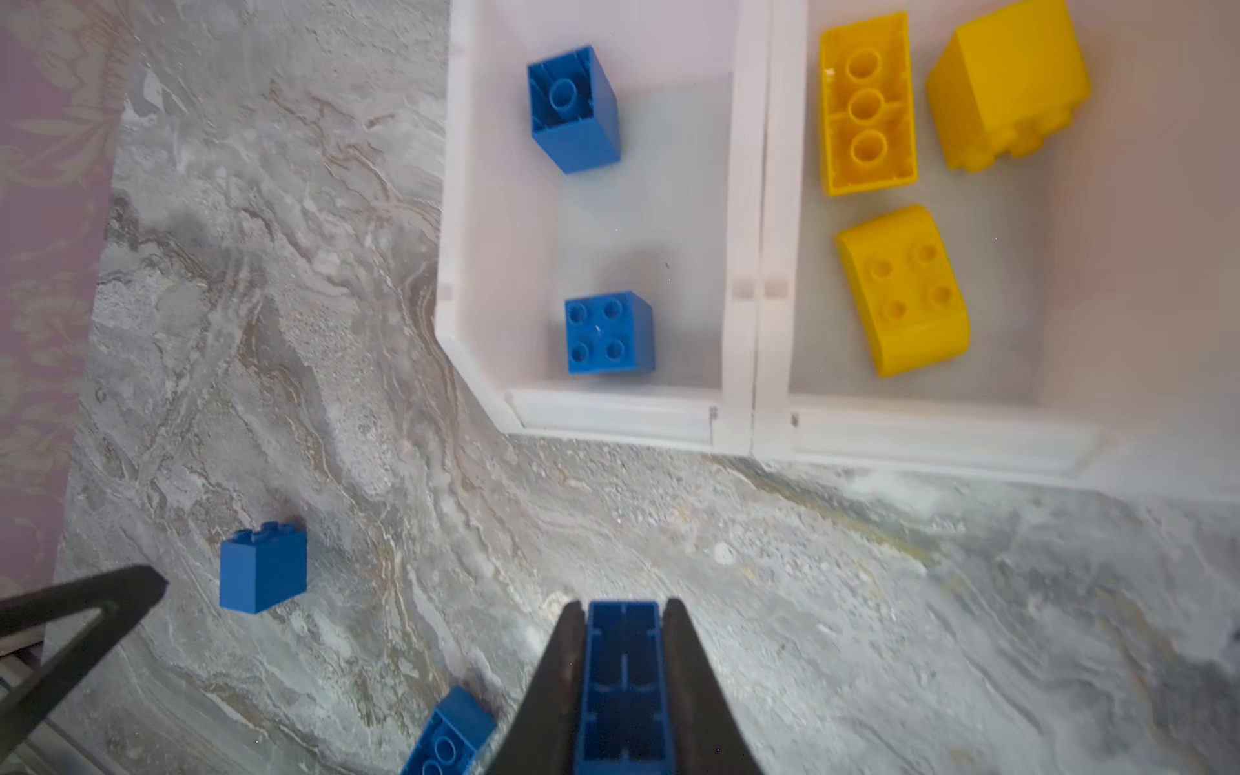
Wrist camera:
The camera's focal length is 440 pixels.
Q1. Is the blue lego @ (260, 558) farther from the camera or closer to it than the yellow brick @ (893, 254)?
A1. Farther.

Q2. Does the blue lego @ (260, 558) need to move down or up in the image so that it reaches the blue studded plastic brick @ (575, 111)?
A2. Up.

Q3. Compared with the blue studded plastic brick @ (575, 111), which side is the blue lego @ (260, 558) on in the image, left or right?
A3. Left.

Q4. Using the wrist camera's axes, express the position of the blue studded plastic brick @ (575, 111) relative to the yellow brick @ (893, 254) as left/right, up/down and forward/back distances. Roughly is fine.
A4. Left by 5 in, up by 3 in, forward by 1 in.

